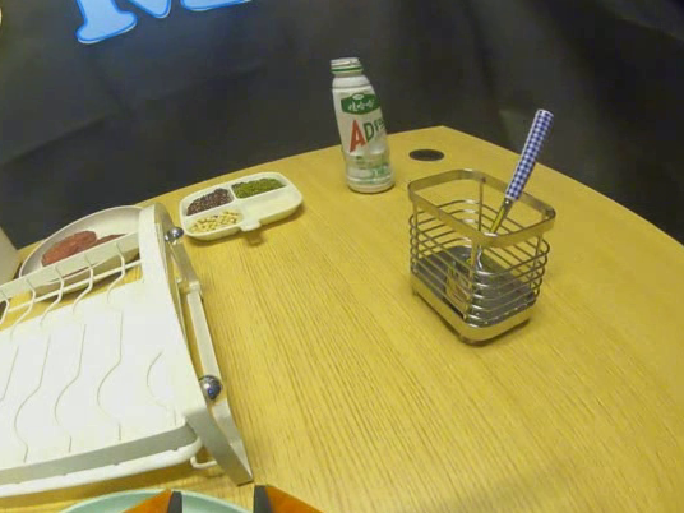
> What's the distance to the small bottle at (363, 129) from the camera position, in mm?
Somewhere near 492 mm.
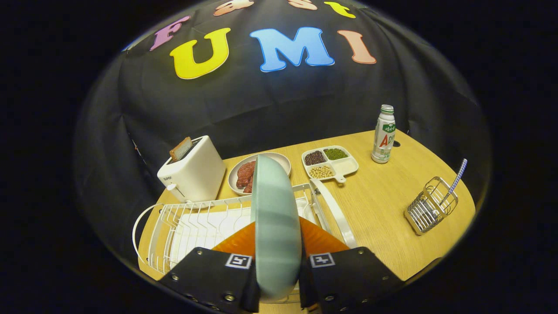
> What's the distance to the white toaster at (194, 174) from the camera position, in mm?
Somewhere near 305 mm.
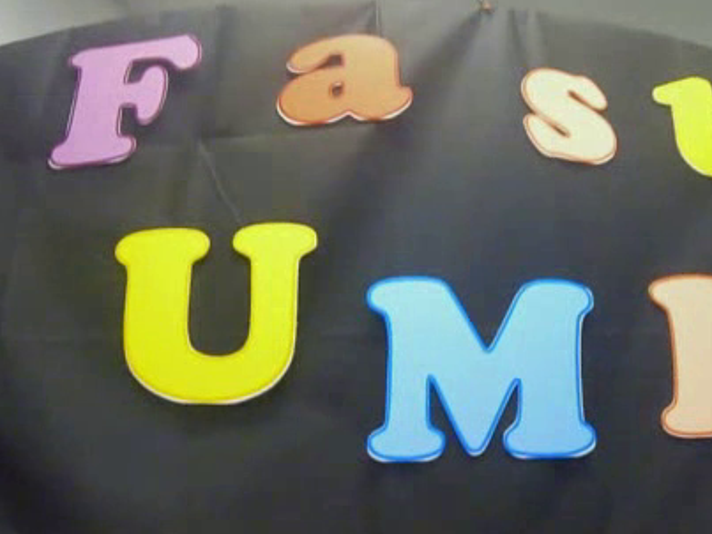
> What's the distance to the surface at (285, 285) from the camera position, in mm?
Somewhere near 904 mm.
